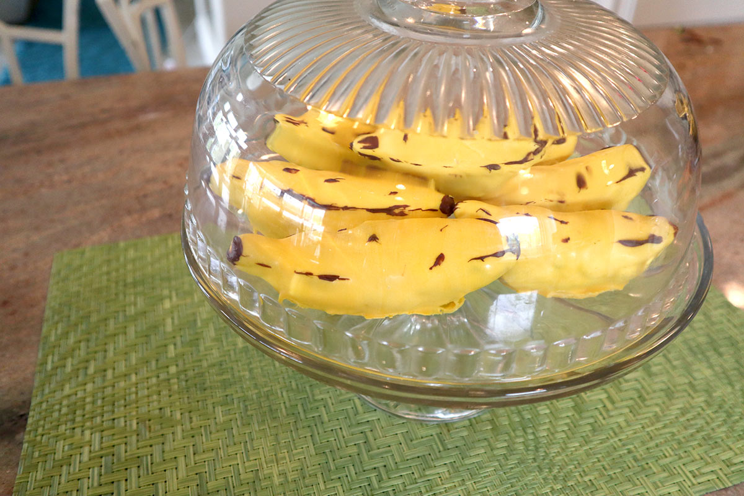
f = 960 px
| length (the banana-shaped cake pop at pixel (380, 265)) | 14.7 centimeters |
| the banana-shaped cake pop at pixel (380, 265) breadth | 4.9 centimeters |
| camera depth of the cake stand base | 59.9 centimeters |
